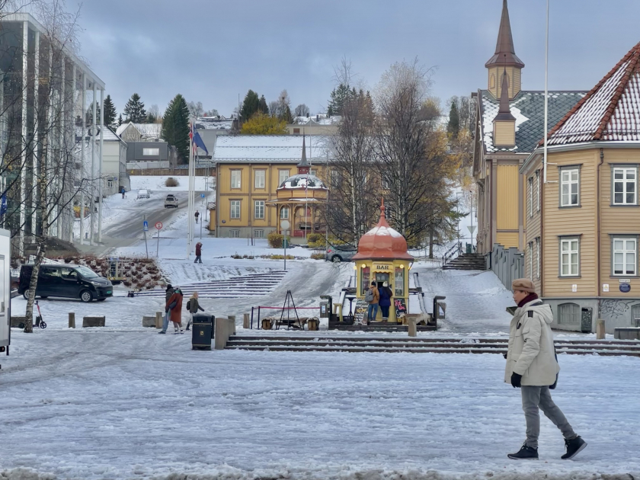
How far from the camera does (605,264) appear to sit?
1379 inches

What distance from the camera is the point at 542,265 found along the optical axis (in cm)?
3694

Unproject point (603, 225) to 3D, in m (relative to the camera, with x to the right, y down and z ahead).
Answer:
(10.42, -0.55, 35.22)

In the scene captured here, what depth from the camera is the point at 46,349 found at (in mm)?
24641

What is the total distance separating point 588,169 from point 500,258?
13.9 metres

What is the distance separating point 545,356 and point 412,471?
1811mm

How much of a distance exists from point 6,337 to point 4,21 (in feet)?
92.2

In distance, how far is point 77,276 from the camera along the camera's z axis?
137 ft

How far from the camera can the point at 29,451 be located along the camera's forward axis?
1014 cm

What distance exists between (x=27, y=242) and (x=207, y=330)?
109 ft

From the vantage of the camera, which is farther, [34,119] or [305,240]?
[305,240]

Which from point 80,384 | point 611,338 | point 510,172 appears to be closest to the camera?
point 80,384

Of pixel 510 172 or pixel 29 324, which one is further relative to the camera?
pixel 510 172

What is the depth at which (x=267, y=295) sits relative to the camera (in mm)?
46500

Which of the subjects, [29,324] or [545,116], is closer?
[29,324]

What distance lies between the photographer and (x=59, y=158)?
32.1m

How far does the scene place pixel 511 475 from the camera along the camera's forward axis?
339 inches

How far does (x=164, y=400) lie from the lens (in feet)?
48.2

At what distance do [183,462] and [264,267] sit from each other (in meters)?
46.3

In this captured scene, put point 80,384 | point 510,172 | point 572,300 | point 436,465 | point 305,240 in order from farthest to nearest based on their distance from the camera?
point 305,240
point 510,172
point 572,300
point 80,384
point 436,465

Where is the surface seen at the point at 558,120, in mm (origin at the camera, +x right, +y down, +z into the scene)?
(13548, -6806, 54406)

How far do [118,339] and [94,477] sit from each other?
19.6 metres

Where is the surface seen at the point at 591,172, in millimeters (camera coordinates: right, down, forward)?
(10061, -2498, 35531)
